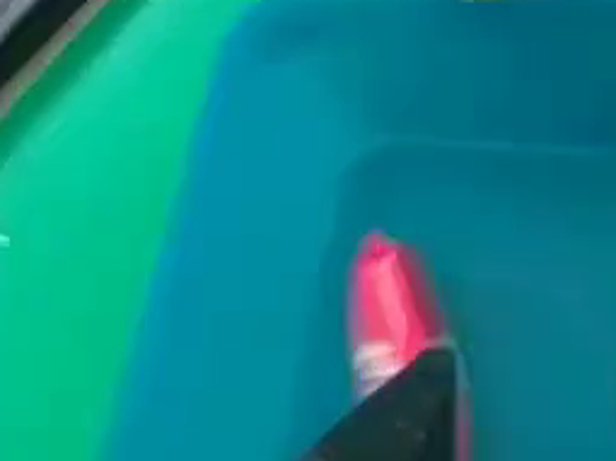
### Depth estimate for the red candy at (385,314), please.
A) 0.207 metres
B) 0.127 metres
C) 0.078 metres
A

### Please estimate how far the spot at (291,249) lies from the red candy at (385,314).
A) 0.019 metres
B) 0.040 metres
B

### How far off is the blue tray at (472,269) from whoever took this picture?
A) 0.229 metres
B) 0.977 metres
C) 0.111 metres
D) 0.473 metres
A

